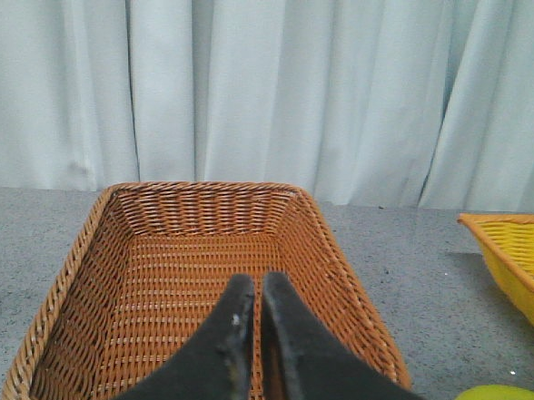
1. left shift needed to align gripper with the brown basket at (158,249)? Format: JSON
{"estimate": true}
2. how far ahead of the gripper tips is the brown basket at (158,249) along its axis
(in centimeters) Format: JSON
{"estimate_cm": 35.0}
